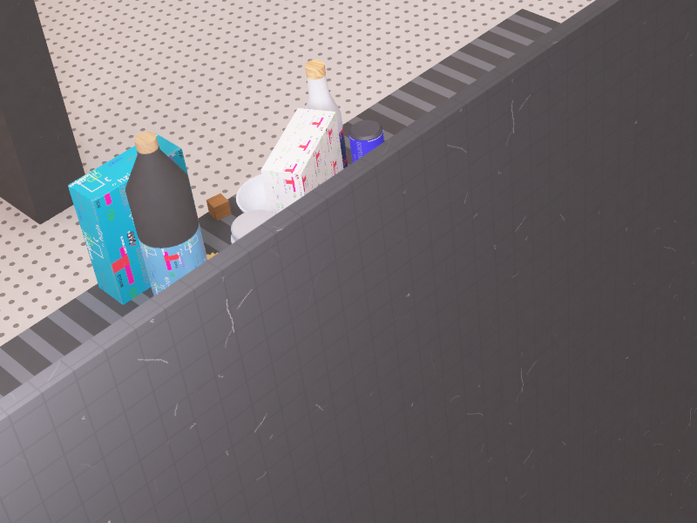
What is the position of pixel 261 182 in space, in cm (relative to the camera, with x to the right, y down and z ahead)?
(-14.1, -12.8, 216.1)

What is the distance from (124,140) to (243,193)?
177.9 centimetres

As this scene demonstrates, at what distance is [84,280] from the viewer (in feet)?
11.067

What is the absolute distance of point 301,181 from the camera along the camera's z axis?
186.8 cm

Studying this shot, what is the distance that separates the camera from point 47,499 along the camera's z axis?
3.549 feet

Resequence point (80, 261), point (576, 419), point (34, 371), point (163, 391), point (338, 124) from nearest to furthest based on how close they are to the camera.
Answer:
point (163, 391) < point (576, 419) < point (34, 371) < point (338, 124) < point (80, 261)

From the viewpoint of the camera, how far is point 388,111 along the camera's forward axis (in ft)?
7.613

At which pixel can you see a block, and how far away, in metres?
[219,207], 2.123 metres

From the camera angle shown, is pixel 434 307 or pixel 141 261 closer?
pixel 434 307

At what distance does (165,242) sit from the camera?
1.841 meters

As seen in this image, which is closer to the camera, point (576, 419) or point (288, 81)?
point (576, 419)

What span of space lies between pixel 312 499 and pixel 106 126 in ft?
8.883

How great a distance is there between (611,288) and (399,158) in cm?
50.9

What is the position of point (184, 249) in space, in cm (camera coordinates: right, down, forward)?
(-22.9, -1.6, 185.8)

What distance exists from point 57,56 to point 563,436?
9.644ft

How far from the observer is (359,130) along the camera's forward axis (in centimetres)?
205.0

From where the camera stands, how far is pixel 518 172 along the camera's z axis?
1379 mm

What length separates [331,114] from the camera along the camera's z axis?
6.440 feet
